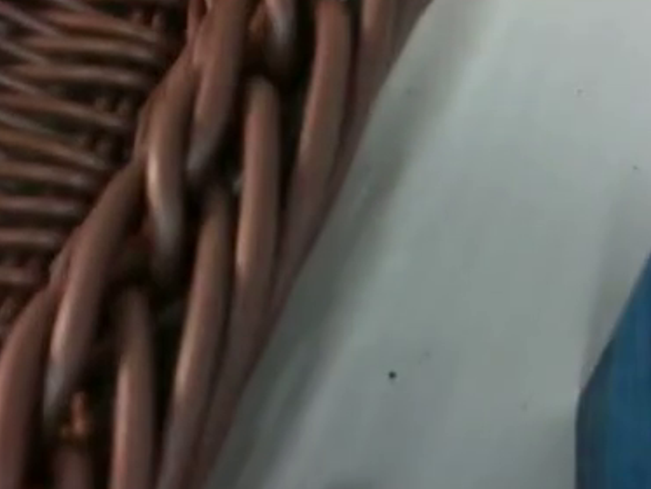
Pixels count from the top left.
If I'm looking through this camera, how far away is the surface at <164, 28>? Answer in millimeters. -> around 155 mm
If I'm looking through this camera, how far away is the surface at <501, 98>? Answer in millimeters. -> around 168 mm
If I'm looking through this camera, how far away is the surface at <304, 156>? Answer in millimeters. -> around 85 mm
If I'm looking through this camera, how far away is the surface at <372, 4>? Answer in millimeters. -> around 91 mm
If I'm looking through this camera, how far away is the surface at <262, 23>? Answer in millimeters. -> around 94 mm
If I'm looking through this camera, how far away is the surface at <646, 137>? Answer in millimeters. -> around 163 mm
